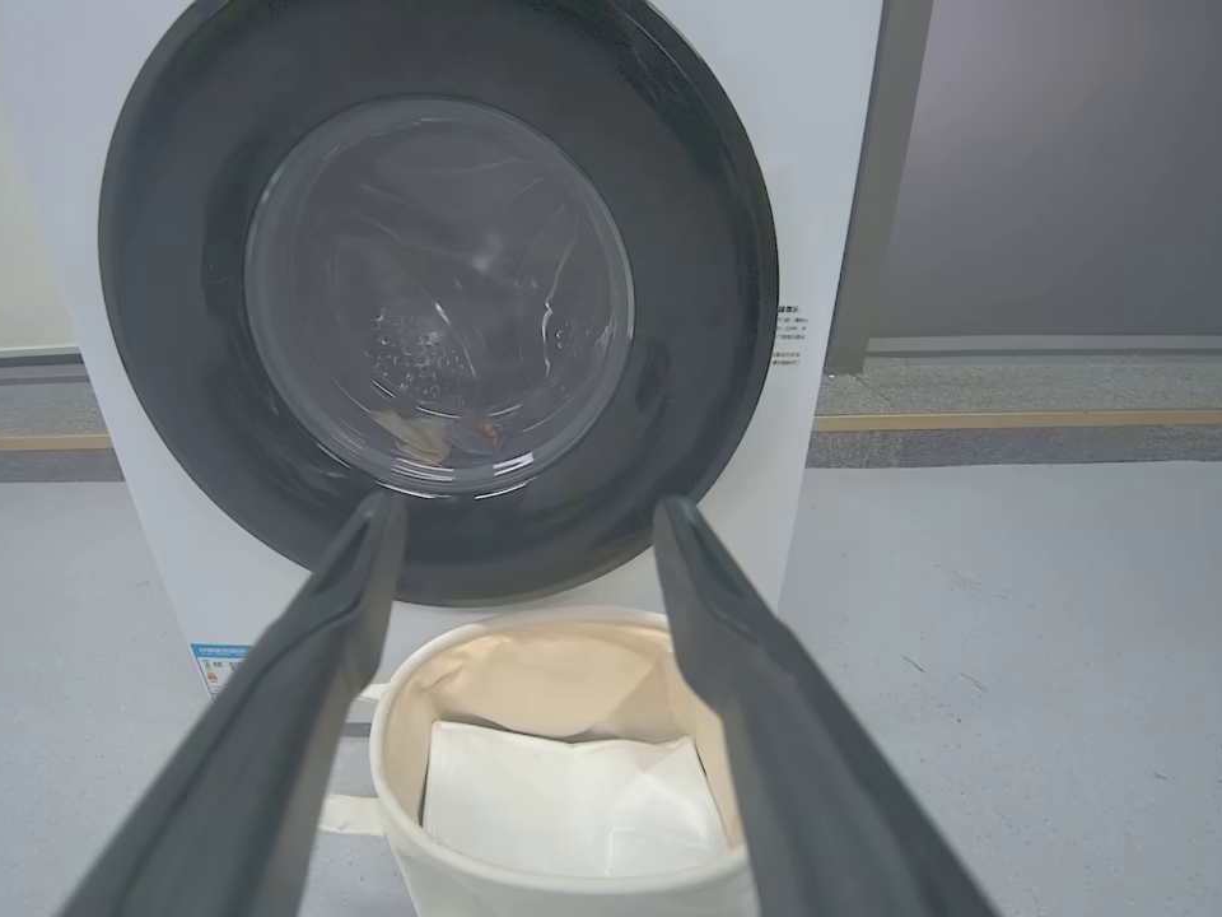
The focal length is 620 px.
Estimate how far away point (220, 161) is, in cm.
42.7
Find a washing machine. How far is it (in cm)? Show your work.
Position in the image: (448, 224)
Edges: (80, 345), (825, 345)
Size in the image = 825 - 80 = 745 px
Real size ≈ 59.7 cm
Depth = focal length · real size / size in the image = 620 · 59.7 / 745 = 49.7 cm
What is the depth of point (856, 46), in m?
0.396
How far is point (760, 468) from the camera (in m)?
0.535
